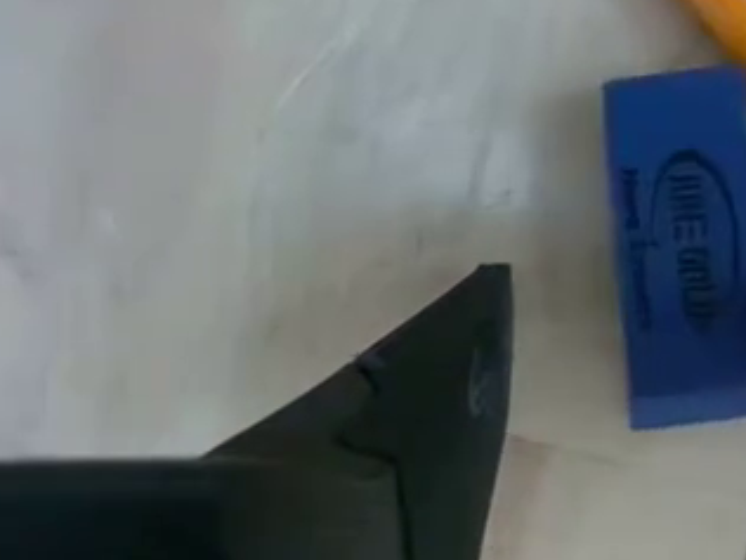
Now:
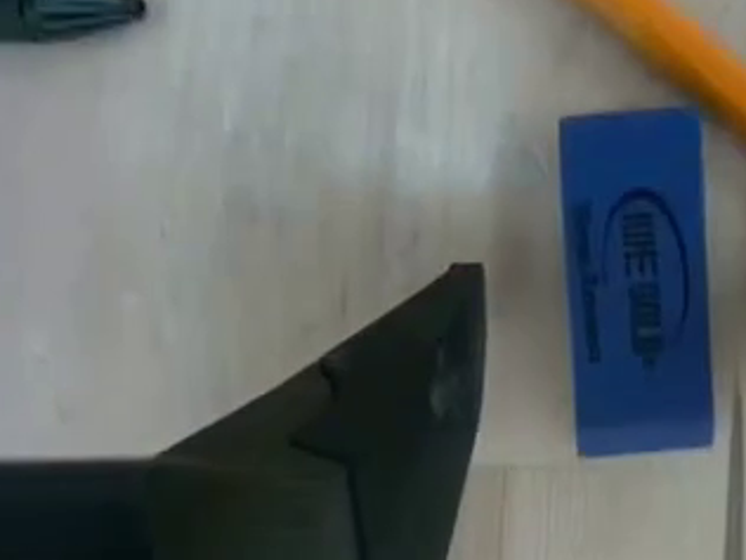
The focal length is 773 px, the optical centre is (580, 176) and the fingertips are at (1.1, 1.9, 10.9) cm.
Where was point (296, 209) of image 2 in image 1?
[394, 135]
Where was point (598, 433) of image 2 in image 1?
[651, 403]
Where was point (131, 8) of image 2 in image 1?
out of view
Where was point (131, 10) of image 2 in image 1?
out of view
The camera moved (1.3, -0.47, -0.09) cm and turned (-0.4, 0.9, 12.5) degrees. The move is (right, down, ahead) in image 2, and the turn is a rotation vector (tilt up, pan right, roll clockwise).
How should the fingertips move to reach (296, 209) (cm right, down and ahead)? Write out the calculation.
Same point in image 1: (394, 135)
Lens distortion: small
Corrected for the turn = (394, 135) rotated by (0.4, -0.9, -12.5) degrees = (376, 172)
Parallax in x = 376 - 296 = 80 px
Pixels from centre = 376 - 580 = -204 px
Depth = (focal length * move right - pixels from centre * move ahead) / parallax = (773 * 1.3 - (-204) * (-0.09)) / 80 = (1004.9 - 18.36) / 80 = 986.54 / 80 = 12.3 cm
Right of the camera = (x - centre x) * depth / focal length = (296 - 580) * 12.3 / 773 = -4.5 cm
Down from the camera = (y - centre y) * depth / focal length = (209 - 176) * 12.3 / 773 = 0.5 cm
Offset = (right, down, depth) - fingertips = (-4.5, 0.5, 12.3) - (1.1, 1.9, 10.9) = (-5.6, -1.4, 1.4) cm
Is that point where the fingertips would close? no
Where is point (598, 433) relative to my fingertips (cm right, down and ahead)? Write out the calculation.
Same point in image 1: (651, 403)
Lens distortion: small
Corrected for the turn = (651, 403) rotated by (0.4, -0.9, -12.5) degrees = (685, 377)
Parallax in x = 685 - 598 = 87 px
Pixels from centre = 685 - 580 = 105 px
Depth = (focal length * move right - pixels from centre * move ahead) / parallax = (773 * 1.3 - 105 * (-0.09)) / 87 = (1004.9 - (-9.45)) / 87 = 1014.35 / 87 = 11.7 cm
Right of the camera = (x - centre x) * depth / focal length = (598 - 580) * 11.7 / 773 = 0.3 cm
Down from the camera = (y - centre y) * depth / focal length = (433 - 176) * 11.7 / 773 = 3.9 cm
Offset = (right, down, depth) - fingertips = (0.3, 3.9, 11.7) - (1.1, 1.9, 10.9) = (-0.8, 2.0, 0.8) cm
Is that point where the fingertips would close? no
